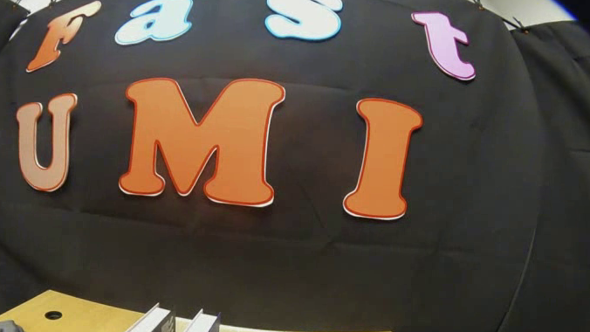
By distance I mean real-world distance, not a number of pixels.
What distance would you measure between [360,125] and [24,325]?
3.228 feet

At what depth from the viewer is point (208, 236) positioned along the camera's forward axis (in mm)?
556

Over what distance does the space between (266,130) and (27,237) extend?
79.4 centimetres

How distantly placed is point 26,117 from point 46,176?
229mm

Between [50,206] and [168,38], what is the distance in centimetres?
58.3

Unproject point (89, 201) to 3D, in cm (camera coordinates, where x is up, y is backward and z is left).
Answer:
(-7.1, -54.0, 49.1)

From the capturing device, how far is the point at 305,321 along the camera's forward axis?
58.2 centimetres

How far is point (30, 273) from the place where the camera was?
53.1 centimetres

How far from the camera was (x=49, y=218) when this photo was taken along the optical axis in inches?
21.02

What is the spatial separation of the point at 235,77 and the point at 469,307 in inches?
35.01

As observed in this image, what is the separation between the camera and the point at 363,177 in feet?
1.846

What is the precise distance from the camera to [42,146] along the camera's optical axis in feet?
1.706

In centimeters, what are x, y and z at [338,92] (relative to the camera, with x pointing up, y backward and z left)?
(17.5, -55.9, -9.2)

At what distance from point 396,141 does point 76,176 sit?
0.742 m

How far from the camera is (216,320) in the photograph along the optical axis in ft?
0.950

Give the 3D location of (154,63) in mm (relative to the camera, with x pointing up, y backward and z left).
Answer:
(286, -545, 298)

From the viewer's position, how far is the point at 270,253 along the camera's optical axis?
1.849ft

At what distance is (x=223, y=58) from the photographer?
55.1 centimetres
